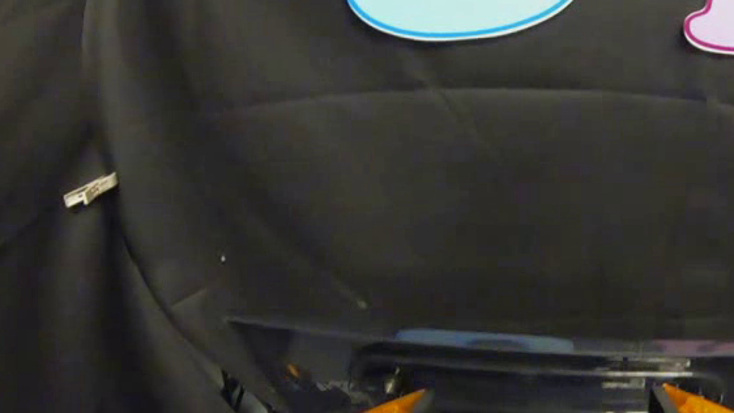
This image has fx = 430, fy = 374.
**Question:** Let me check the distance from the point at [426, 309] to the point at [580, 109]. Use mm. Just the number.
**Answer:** 476

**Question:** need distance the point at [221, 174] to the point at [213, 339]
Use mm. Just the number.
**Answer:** 429

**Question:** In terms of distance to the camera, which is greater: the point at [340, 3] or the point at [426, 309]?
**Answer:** point at [426, 309]

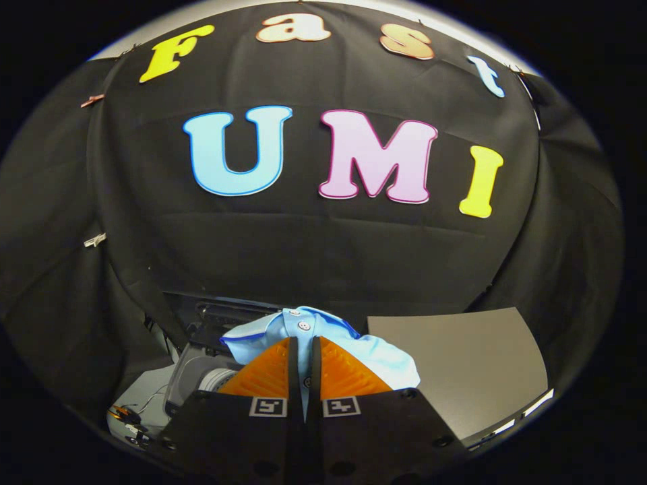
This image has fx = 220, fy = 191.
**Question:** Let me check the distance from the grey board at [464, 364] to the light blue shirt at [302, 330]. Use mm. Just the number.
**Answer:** 357

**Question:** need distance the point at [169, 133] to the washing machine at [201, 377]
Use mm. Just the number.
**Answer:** 923

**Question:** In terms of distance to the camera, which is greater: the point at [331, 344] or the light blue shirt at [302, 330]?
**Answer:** light blue shirt at [302, 330]

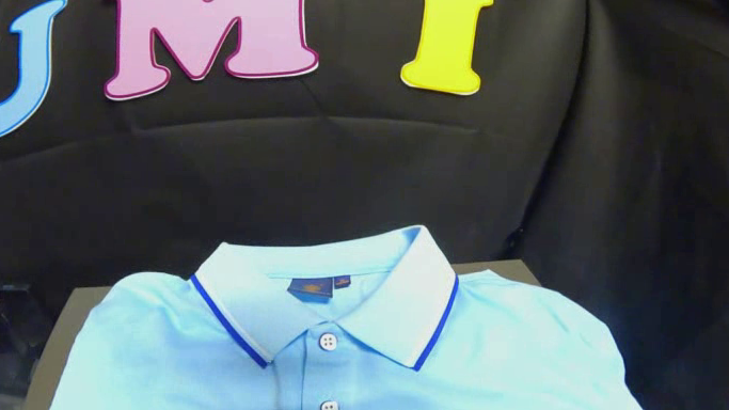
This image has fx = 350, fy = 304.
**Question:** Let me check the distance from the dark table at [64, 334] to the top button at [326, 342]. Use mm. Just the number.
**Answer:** 227

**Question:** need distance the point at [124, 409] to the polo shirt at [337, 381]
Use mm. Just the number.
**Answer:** 127

